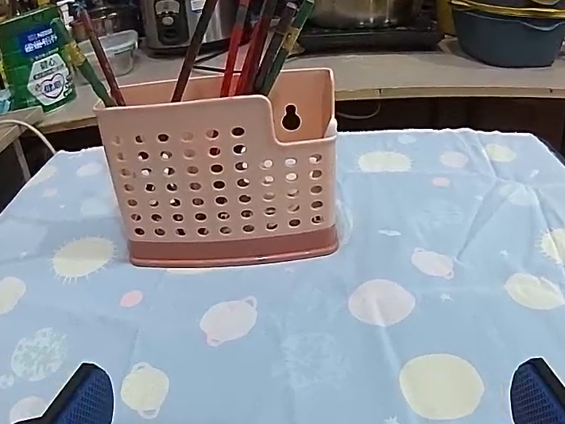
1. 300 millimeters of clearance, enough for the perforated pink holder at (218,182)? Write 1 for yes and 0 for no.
1
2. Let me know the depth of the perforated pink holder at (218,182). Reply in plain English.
The perforated pink holder at (218,182) sits 14.7 inches from the camera.
